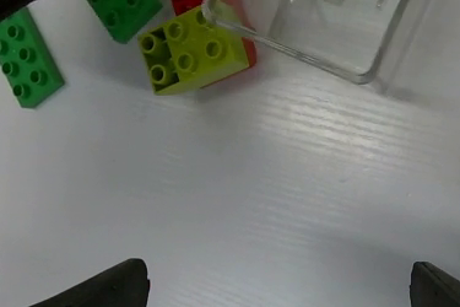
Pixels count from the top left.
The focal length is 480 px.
Width of the yellow-green lego at <190, 53> please.
Somewhere near 0.047 m.
How far is the yellow-green lego at <190, 53> from where the picture was taken?
Approximately 0.232 m.
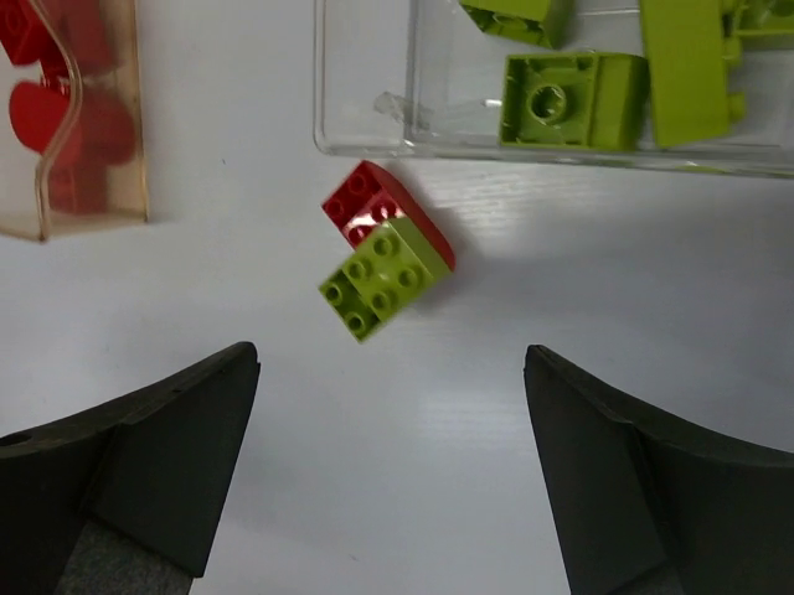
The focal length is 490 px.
How far is the yellow-green lego at <395, 265> from where the picture was taken?
Approximately 0.195 m.
